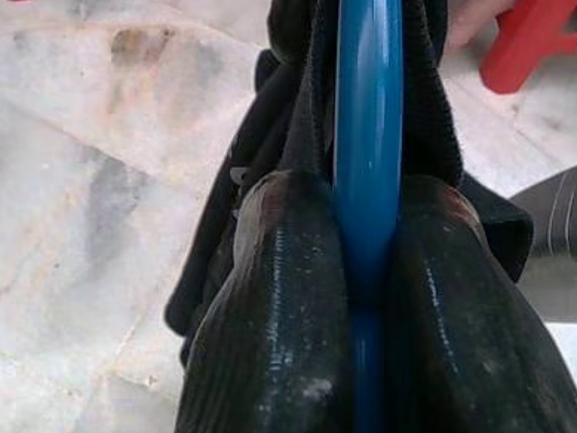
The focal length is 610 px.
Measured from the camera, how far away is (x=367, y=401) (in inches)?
2.87

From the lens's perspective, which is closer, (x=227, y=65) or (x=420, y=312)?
(x=420, y=312)

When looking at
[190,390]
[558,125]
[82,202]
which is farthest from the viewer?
[558,125]

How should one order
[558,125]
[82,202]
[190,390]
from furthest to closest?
[558,125] > [82,202] > [190,390]

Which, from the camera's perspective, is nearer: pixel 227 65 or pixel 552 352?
pixel 552 352

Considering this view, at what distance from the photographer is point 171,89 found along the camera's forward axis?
3.293 ft

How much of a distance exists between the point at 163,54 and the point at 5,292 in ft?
1.531

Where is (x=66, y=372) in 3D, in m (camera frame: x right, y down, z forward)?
(-0.282, 0.197, 0.792)

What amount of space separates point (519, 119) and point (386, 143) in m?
1.071

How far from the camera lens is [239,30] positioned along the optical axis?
1.082 metres

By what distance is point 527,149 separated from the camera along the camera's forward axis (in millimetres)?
1027

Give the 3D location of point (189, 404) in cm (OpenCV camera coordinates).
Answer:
(-1.0, 1.9, 6.3)

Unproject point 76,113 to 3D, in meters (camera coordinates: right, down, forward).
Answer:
(-0.339, -0.166, 0.959)

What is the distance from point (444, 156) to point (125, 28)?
1.047 m

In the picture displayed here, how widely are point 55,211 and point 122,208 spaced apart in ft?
0.308

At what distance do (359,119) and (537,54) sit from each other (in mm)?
1029

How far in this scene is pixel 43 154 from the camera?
92.2 centimetres

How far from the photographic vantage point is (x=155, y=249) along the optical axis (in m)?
0.878

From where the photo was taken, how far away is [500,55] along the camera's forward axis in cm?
102.2

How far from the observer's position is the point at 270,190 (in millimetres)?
83

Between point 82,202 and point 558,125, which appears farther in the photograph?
point 558,125

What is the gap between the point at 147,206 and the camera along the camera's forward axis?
90.5 cm
